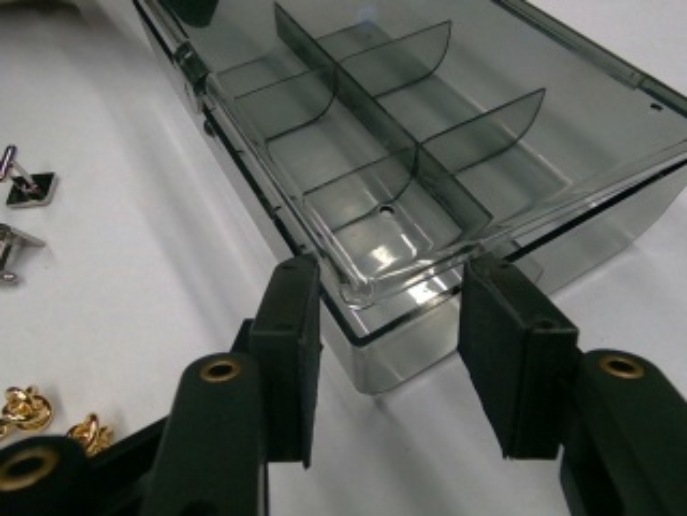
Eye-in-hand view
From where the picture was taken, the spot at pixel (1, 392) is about 15 centimetres away.
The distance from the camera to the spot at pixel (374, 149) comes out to 20 centimetres.
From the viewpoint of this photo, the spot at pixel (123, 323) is 16 centimetres away.
